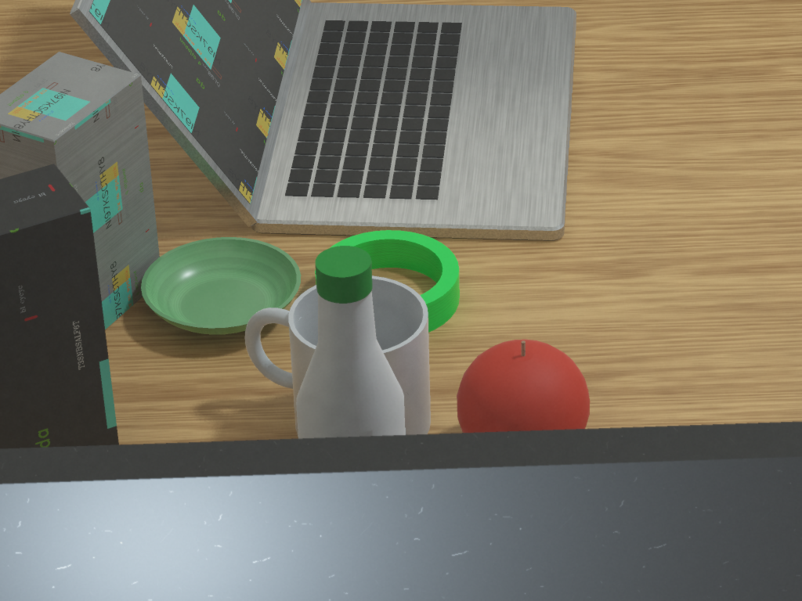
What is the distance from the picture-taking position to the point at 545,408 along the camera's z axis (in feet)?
4.75

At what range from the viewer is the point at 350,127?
1.81 m

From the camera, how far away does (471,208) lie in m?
1.72

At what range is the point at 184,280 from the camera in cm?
166.1

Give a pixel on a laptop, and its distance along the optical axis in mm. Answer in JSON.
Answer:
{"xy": [360, 109], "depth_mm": 1832}

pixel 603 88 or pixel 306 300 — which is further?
pixel 603 88

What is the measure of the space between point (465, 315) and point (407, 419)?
154mm

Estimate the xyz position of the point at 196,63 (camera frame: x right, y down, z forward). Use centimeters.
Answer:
(-14.9, -17.2, 174.0)

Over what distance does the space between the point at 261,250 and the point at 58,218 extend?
0.943 feet

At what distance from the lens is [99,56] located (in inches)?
76.27

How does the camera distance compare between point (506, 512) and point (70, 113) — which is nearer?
point (506, 512)

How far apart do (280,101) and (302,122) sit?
32 millimetres

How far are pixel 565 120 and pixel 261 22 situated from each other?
255 mm

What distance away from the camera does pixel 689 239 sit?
66.85 inches

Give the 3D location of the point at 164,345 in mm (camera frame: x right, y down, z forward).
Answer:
(-159, 30, 1611)

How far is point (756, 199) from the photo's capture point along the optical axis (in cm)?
173.8

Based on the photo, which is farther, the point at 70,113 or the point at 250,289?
the point at 250,289

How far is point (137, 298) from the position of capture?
1652mm
